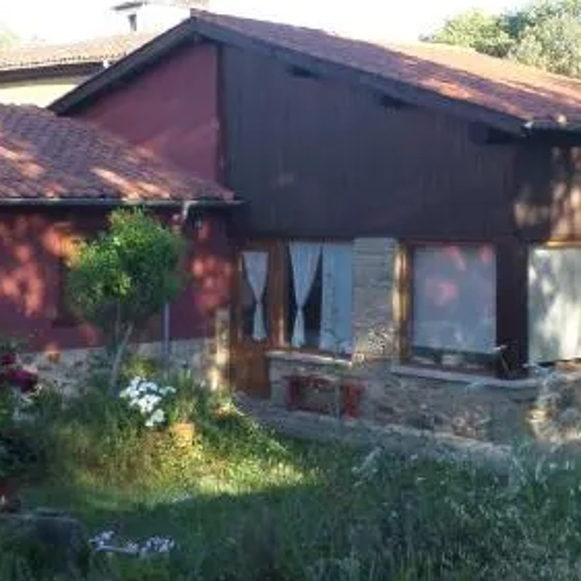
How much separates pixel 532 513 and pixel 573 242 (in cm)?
912

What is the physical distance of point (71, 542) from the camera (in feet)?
22.7

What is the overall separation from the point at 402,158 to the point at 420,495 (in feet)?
30.7

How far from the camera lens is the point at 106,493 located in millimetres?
10954

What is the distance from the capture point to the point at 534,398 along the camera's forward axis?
13467mm

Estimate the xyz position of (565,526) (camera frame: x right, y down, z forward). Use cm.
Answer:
(109, 93, 512)

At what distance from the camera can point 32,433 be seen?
11.5m

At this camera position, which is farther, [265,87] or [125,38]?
[125,38]

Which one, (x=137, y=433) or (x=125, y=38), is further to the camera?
(x=125, y=38)

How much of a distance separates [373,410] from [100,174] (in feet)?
15.6

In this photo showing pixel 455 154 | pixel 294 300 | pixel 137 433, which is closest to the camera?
pixel 137 433

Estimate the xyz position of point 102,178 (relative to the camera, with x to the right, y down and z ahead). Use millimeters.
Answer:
(-2411, -1435, 16358)

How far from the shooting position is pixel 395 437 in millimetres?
13128

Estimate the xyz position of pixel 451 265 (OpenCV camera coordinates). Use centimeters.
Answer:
(182, -28, 1434)

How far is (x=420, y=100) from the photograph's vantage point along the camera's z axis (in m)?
13.6

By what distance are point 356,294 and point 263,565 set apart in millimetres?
9921

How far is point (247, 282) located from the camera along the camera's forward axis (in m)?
17.4

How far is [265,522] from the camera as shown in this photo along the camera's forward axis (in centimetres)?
579

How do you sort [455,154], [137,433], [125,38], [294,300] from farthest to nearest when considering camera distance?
[125,38], [294,300], [455,154], [137,433]

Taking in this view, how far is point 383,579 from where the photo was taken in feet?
15.6

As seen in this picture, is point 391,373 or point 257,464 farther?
point 391,373

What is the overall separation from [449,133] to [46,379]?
567 cm

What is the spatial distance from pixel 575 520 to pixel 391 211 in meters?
9.39
